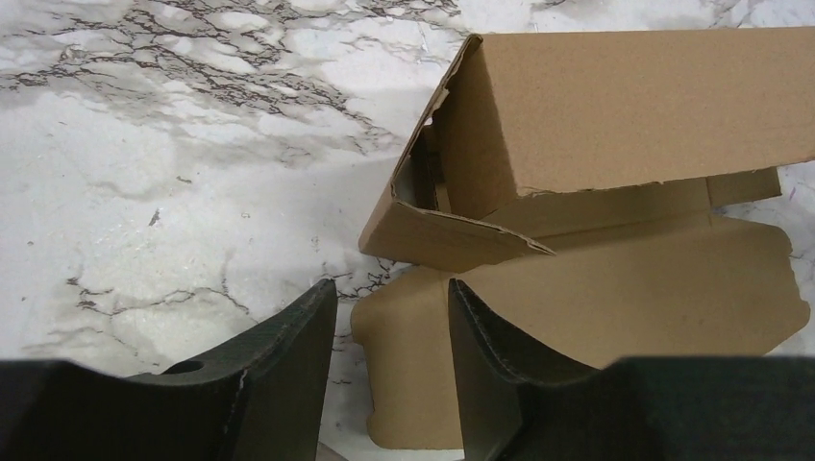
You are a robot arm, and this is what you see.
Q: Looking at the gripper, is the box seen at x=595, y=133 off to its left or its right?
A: right
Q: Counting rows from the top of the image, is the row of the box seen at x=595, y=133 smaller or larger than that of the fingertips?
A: smaller
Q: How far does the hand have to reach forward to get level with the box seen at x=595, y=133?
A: about 0.6in
